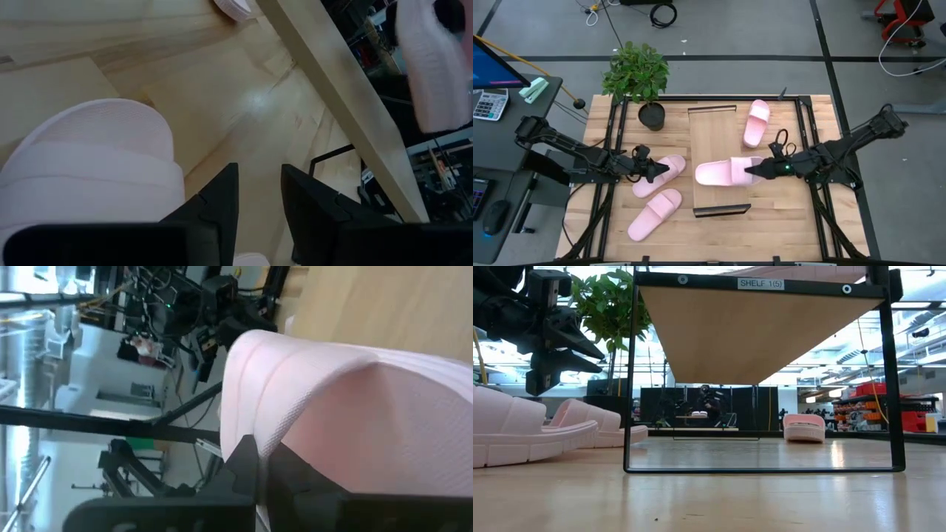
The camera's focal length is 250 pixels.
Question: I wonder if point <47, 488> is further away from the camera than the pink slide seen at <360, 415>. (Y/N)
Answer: Y

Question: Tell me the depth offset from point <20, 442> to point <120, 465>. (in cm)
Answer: around -290.8 cm

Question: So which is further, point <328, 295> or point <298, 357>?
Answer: point <328, 295>

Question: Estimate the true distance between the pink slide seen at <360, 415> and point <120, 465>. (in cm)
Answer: around 79.5 cm

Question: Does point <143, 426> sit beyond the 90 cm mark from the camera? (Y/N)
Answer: N

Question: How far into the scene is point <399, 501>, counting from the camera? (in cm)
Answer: around 3.5 cm

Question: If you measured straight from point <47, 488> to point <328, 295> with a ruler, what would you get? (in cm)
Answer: around 542.6 cm

